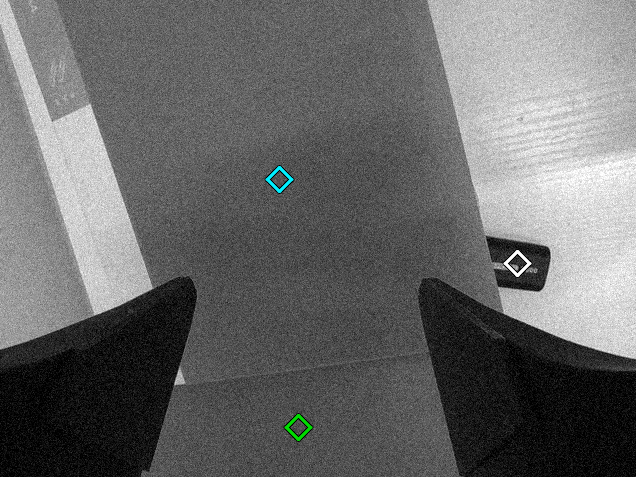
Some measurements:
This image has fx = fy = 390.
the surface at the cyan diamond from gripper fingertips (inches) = 3.3
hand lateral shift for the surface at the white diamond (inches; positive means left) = -4.1
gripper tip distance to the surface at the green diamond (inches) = 6.0
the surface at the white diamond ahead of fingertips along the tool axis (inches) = 1.3
